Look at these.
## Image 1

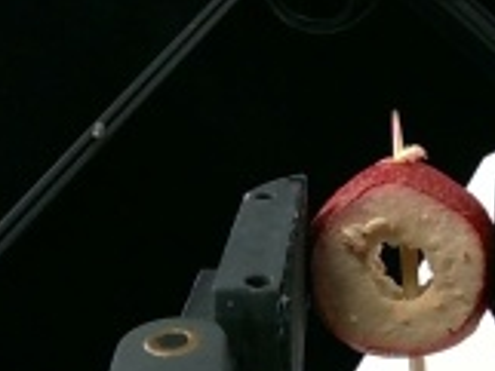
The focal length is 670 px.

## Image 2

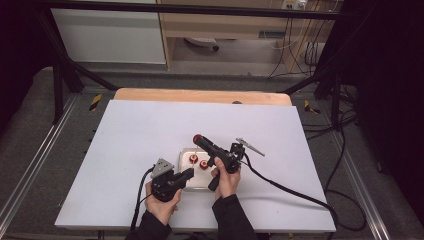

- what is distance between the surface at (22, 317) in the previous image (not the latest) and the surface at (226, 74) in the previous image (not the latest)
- approx. 0.63 metres
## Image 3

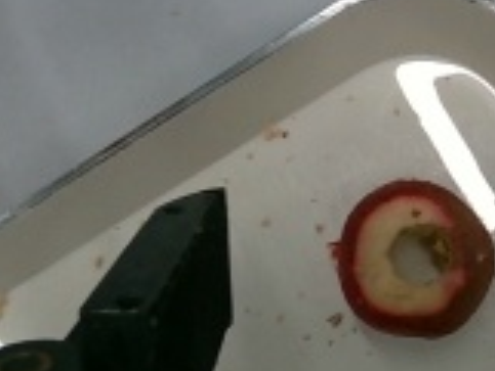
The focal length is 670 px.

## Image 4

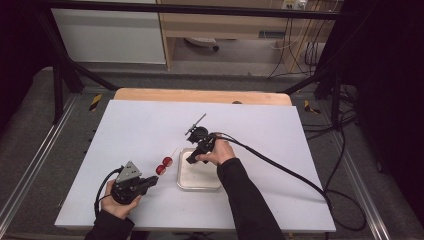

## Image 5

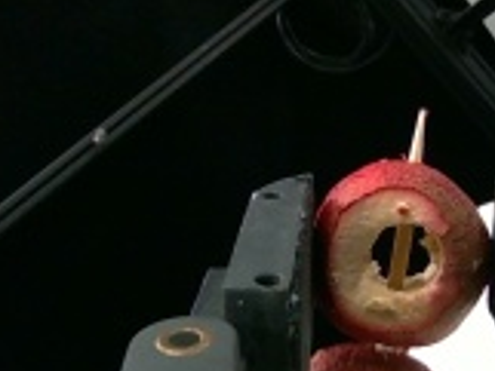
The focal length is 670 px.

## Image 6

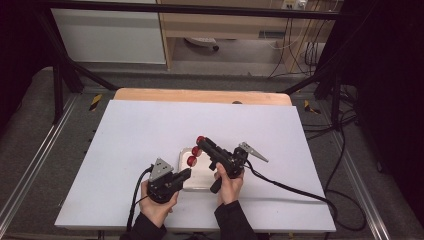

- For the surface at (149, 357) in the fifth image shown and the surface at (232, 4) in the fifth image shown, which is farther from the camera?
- the surface at (232, 4) in the fifth image shown
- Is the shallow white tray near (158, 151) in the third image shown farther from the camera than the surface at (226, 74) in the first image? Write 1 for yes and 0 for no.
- 0
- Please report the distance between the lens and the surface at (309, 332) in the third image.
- approx. 0.13 metres
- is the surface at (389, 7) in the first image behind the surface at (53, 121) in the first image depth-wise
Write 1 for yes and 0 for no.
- 1
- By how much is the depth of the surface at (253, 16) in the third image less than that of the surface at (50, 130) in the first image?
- 1.20 metres
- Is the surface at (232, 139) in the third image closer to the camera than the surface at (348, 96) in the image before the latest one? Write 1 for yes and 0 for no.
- 1
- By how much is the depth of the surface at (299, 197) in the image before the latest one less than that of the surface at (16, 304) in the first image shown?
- 1.20 metres
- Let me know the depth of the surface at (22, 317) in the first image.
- approx. 1.30 metres
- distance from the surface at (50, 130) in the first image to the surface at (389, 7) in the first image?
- approx. 0.81 metres
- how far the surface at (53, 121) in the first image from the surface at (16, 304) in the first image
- approx. 0.35 metres
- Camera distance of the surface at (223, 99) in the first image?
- approx. 1.46 metres
